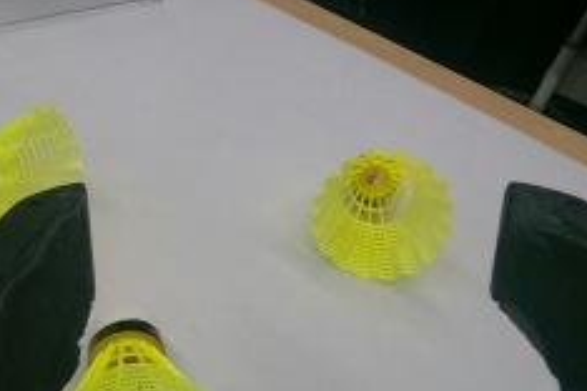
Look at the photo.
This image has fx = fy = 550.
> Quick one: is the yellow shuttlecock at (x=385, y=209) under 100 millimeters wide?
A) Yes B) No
A)
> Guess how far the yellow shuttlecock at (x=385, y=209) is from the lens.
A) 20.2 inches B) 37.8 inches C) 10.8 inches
C)
